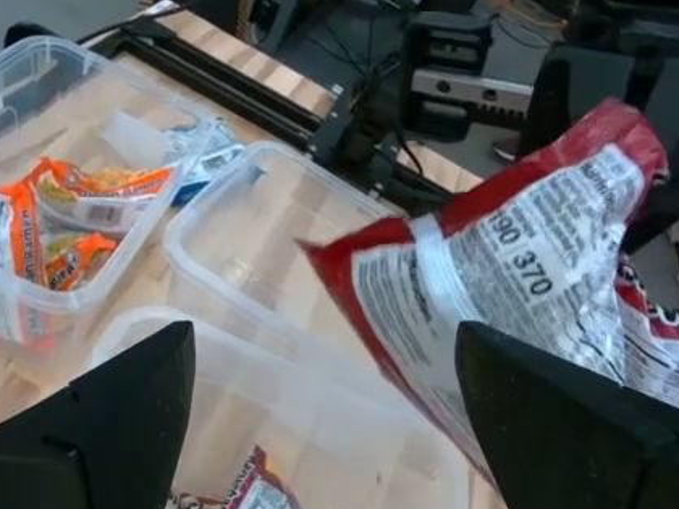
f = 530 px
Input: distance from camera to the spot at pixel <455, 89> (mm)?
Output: about 242 millimeters
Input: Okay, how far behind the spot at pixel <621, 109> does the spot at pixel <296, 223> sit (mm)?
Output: about 502 millimeters
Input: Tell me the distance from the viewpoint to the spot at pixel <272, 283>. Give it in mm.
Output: about 586 millimeters
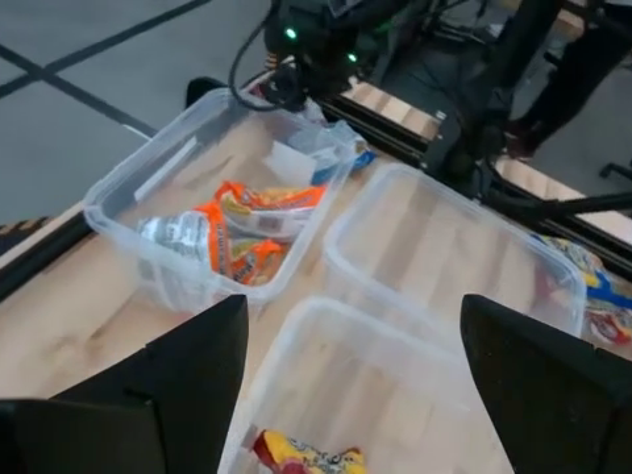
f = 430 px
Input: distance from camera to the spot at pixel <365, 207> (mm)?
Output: about 472 millimeters
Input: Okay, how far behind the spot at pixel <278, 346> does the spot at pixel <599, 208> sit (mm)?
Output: about 350 millimeters
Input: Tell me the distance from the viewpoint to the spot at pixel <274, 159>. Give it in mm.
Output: about 561 millimeters
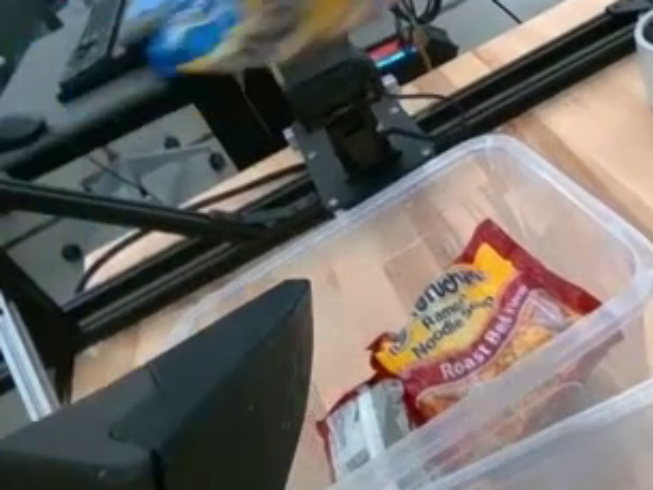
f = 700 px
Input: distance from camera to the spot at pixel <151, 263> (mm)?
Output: about 810 millimeters
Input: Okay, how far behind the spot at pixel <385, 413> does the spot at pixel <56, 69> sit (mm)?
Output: about 1009 millimeters
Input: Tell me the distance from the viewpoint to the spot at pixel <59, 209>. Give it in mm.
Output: about 704 millimeters
